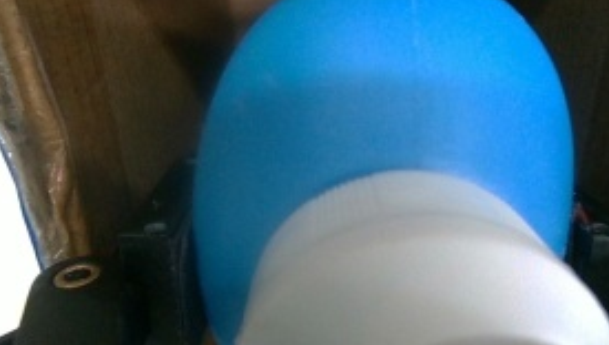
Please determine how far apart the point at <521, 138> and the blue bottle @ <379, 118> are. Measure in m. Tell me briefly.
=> approx 0.022 meters
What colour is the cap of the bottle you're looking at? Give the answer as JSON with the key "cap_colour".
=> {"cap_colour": "white"}
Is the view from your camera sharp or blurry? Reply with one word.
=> Blurry
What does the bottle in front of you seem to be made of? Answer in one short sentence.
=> It seems to be made of plastic.
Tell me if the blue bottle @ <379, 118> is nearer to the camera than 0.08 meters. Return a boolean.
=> True
